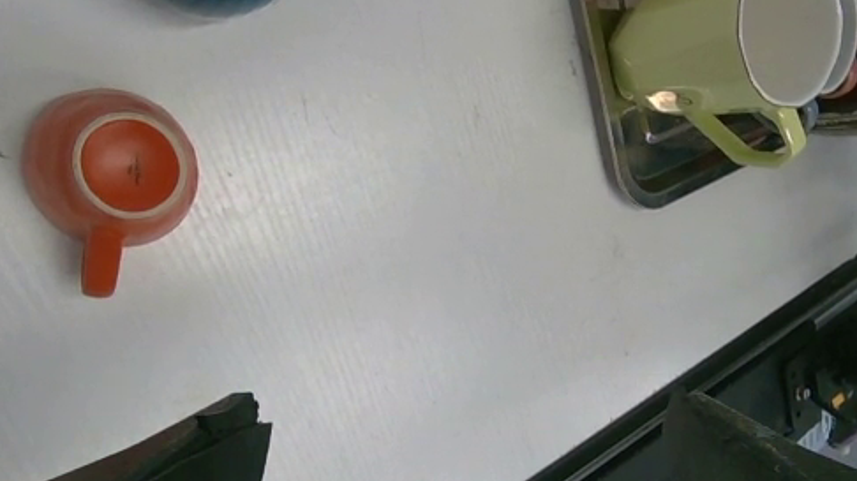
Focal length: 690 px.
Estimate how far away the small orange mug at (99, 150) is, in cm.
24.6
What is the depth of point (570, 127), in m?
0.42
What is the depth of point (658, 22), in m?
0.38
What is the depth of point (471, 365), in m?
0.41
